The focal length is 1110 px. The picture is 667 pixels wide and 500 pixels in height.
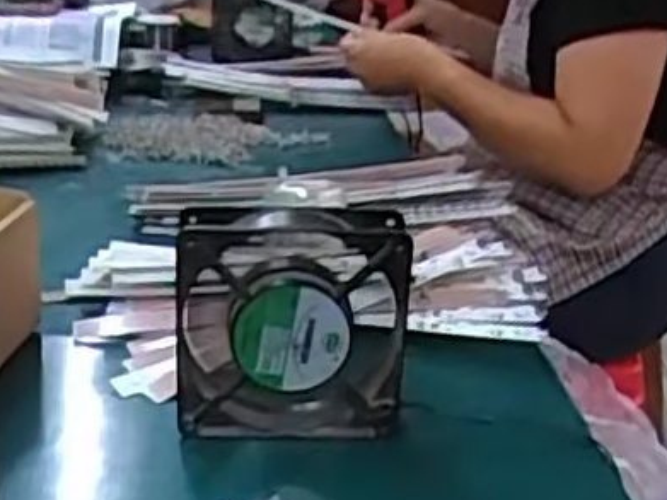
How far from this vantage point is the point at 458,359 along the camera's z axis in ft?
2.159

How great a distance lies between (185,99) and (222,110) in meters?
0.070

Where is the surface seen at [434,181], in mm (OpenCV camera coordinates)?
(82, -55, 917)

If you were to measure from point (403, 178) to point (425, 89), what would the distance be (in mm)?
424

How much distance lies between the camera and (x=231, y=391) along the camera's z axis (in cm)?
59.4

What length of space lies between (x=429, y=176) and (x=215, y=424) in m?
0.391

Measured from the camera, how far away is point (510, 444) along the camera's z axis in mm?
603

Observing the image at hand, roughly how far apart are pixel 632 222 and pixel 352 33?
0.386 m

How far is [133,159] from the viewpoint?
1096 mm

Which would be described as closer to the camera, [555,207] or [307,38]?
[555,207]

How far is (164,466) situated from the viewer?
0.569 m

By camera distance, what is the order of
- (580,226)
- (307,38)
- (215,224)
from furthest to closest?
(307,38), (580,226), (215,224)

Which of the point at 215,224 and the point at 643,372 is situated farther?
the point at 643,372

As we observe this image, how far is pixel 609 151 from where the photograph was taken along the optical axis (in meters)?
1.132

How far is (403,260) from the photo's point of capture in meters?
0.558

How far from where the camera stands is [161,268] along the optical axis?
2.364 feet

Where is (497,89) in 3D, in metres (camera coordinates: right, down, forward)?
(0.173, -0.169, 1.197)

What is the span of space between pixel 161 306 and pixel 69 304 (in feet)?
0.223

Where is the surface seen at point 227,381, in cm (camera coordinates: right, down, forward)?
(-5.9, 7.3, 61.5)

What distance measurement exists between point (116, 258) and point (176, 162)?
1.231 ft

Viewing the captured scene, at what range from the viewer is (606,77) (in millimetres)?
1116

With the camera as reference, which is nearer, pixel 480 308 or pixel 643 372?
pixel 480 308

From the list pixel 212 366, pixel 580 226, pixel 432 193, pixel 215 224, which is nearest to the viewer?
pixel 215 224
